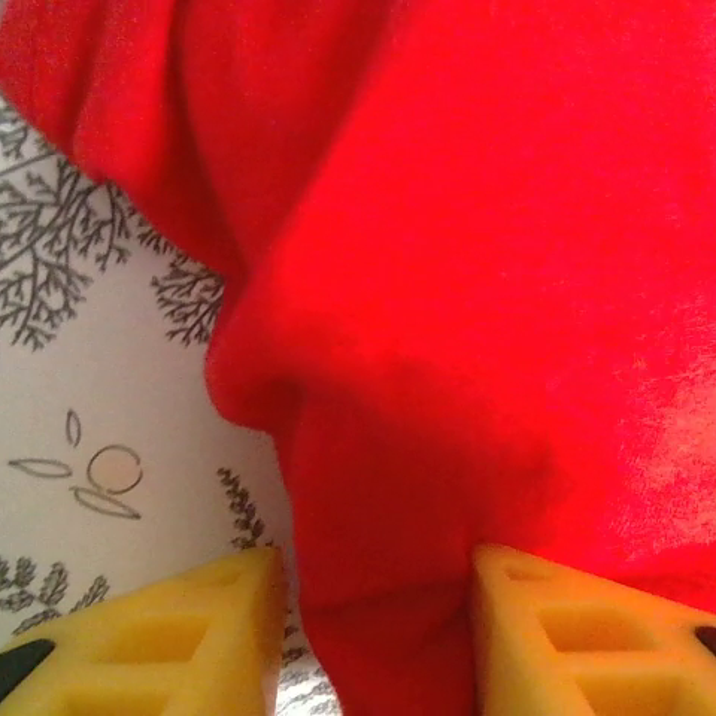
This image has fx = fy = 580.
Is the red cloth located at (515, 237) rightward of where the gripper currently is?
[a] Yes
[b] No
[a]
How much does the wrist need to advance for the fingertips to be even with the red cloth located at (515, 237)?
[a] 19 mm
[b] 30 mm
[a]
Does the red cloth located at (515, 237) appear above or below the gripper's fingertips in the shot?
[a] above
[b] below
[a]
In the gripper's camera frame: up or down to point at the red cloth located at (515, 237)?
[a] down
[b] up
[b]
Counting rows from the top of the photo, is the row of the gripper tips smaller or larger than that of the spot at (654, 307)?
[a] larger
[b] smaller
[a]
